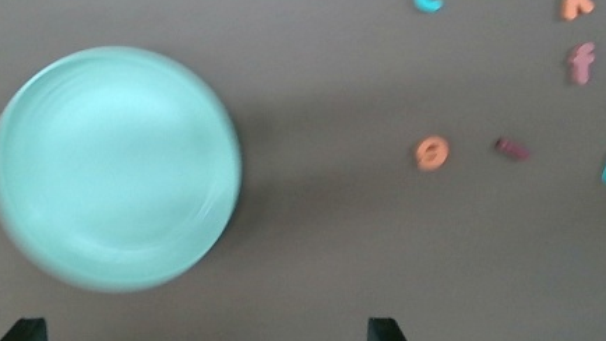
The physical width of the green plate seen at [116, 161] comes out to 0.204 metres.
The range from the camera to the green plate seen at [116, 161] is 0.451 metres.
